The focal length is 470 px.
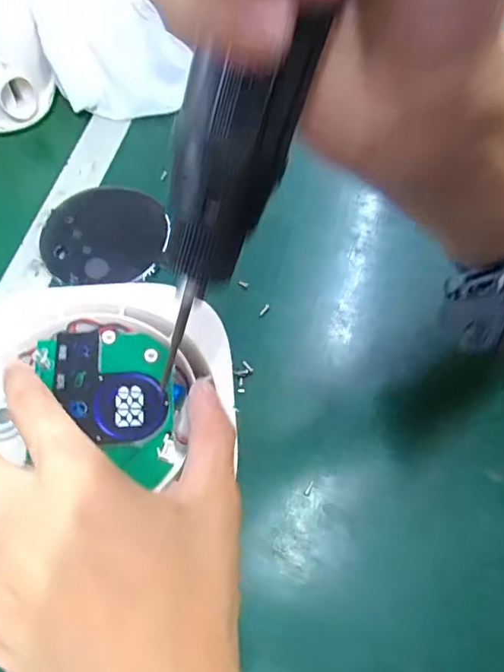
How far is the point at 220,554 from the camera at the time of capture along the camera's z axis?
14.8cm

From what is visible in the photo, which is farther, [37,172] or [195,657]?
[37,172]

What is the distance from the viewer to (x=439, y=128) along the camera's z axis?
0.159 meters

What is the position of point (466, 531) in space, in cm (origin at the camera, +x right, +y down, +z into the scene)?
(12.6, 11.8, 27.0)

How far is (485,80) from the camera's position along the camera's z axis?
155 mm

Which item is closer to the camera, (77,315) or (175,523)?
(175,523)

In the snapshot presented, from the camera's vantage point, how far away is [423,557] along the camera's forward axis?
0.262 m

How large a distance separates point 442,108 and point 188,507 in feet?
0.469

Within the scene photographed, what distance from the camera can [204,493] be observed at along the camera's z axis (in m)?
0.165

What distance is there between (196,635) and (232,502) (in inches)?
1.98

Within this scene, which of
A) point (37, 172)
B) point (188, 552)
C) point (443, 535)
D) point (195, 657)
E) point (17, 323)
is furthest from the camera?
point (37, 172)

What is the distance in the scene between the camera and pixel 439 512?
10.95 inches

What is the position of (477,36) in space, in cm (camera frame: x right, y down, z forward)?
(5.5, -7.1, 14.1)

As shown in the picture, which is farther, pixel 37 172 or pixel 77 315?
pixel 37 172

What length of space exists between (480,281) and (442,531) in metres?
0.141

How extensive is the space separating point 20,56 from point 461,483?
1.693ft

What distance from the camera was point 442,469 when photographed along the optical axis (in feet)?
0.974

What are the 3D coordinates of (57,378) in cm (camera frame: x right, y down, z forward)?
(-9.2, 2.2, 21.6)

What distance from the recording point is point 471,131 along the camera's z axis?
0.166 metres

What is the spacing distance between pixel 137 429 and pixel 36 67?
0.427 metres

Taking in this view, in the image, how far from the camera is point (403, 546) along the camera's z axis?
266 millimetres

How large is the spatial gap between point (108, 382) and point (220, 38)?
142mm

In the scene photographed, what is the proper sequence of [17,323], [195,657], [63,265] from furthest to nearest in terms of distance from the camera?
[63,265] → [17,323] → [195,657]
